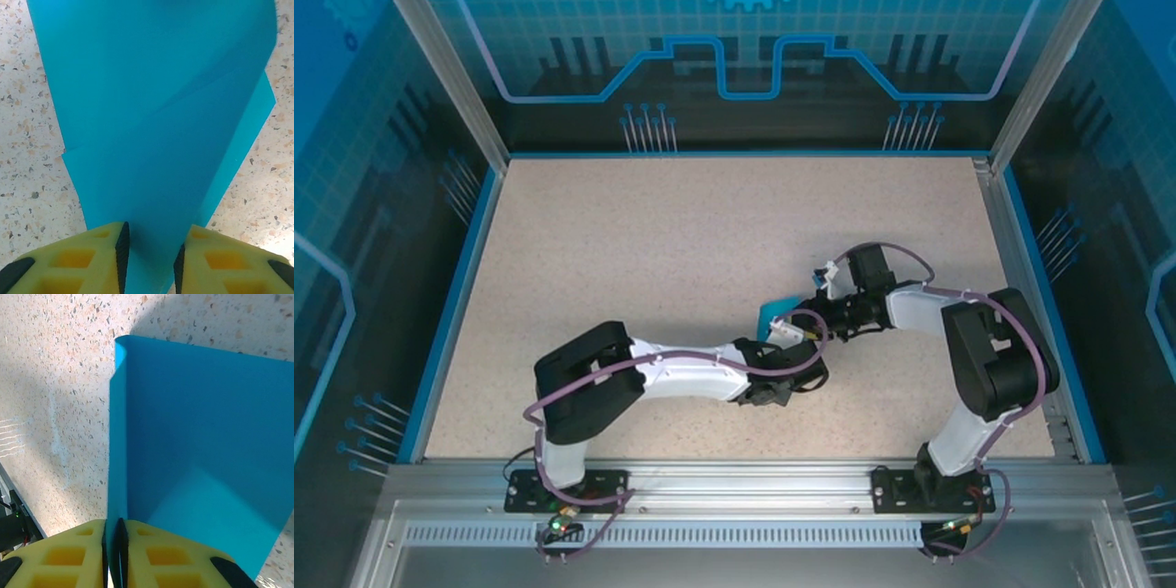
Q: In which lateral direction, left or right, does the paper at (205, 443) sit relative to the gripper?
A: right
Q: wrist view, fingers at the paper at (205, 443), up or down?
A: up
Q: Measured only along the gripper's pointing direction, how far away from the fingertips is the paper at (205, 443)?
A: 2.6 cm
